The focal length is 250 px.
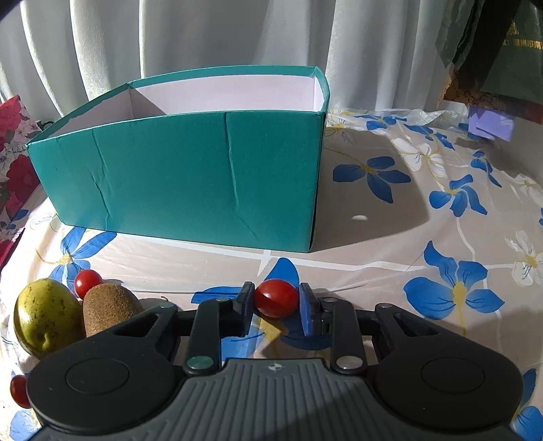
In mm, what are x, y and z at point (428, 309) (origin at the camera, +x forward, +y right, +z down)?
(154, 113, 59)

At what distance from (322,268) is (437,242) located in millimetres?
117

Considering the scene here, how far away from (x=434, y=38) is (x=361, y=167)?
366 millimetres

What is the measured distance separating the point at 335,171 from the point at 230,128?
0.18 metres

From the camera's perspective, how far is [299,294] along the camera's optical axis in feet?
0.44

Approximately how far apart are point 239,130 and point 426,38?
1.596 ft

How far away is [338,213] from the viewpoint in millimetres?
230

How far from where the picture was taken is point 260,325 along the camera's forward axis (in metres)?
0.15

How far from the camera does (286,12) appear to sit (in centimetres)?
31.9

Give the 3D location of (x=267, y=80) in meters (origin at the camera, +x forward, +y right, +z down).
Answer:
(0.283, -0.009, -0.188)

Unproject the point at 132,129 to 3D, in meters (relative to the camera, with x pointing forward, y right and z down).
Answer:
(0.135, -0.091, -0.063)

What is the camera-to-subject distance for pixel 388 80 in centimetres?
40.5

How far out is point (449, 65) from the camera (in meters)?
0.23

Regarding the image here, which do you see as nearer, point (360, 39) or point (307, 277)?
point (307, 277)

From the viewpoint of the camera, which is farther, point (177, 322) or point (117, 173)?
point (117, 173)

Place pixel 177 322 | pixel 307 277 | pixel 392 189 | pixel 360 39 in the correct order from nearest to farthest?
1. pixel 177 322
2. pixel 307 277
3. pixel 392 189
4. pixel 360 39

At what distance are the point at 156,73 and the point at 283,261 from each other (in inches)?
16.02

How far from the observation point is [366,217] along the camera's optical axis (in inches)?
8.92

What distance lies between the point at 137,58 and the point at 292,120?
0.41m

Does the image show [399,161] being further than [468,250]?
Yes

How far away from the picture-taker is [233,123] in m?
0.13

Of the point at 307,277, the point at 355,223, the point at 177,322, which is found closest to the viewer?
the point at 177,322

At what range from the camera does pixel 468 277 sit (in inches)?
6.67
